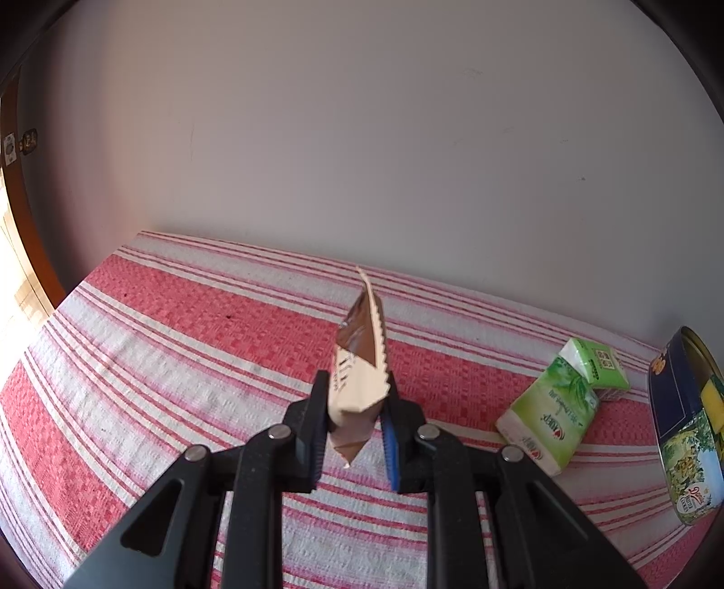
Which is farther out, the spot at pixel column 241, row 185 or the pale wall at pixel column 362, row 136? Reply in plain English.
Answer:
Of the two, the spot at pixel column 241, row 185 and the pale wall at pixel column 362, row 136, the farther is the spot at pixel column 241, row 185.
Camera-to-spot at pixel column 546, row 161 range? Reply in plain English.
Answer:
In this image, the depth of the spot at pixel column 546, row 161 is roughly 162 mm.
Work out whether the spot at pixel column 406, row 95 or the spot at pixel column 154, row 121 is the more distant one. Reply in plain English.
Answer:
Of the spot at pixel column 406, row 95 and the spot at pixel column 154, row 121, the one with the larger depth is the spot at pixel column 154, row 121.
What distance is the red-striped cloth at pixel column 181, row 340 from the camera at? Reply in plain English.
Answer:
Relative to the camera, the red-striped cloth at pixel column 181, row 340 sits at a depth of 165 mm.
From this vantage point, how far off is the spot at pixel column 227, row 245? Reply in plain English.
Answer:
The spot at pixel column 227, row 245 lies at roughly 260 mm from the camera.
